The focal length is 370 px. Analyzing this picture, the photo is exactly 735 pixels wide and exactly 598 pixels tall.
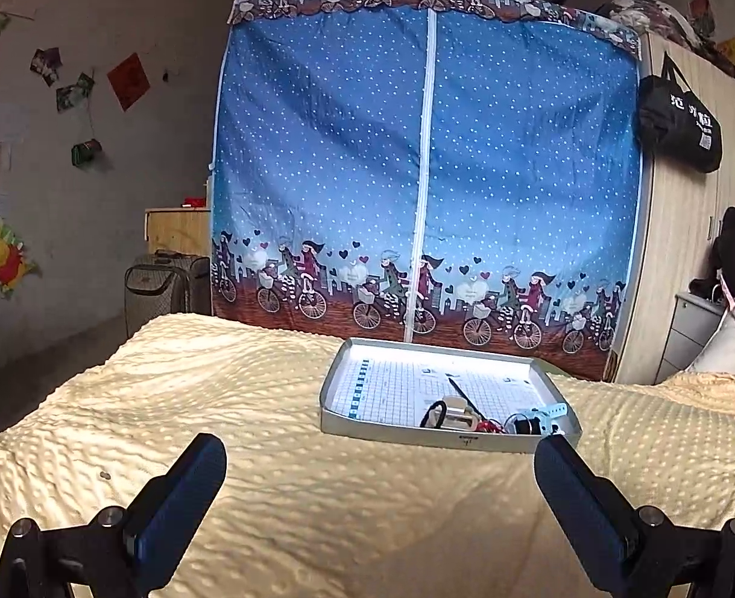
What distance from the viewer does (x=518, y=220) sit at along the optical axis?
1.081 metres

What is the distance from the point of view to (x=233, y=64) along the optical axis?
1174mm

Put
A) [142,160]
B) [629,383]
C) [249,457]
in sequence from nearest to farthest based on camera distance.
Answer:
[249,457] < [629,383] < [142,160]

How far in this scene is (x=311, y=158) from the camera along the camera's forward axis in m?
1.179

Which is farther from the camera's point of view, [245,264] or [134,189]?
[134,189]

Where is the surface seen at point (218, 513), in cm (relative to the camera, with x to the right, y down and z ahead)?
(-13.0, 18.0, 26.1)

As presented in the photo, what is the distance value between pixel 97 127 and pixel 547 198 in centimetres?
248.3

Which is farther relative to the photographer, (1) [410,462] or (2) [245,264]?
(2) [245,264]

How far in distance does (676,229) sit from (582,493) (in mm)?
1516

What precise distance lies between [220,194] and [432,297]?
0.854 meters

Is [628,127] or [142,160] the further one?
[142,160]

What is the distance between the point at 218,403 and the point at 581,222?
1.142 metres

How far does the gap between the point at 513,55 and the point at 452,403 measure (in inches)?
45.39

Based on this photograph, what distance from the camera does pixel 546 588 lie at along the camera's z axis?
20.6 cm

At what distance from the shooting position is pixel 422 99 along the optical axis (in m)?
1.058

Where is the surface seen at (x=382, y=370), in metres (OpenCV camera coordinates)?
(0.025, 0.120, 0.614)

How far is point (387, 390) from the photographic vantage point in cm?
55.2

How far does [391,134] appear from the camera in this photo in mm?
1101

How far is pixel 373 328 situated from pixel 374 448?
2.778 ft

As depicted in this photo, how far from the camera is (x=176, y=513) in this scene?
0.225 feet

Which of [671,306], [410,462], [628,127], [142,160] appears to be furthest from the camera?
[142,160]

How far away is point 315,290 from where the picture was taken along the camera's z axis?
1.262m

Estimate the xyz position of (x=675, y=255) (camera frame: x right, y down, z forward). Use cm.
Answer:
(117.1, -20.0, 105.7)
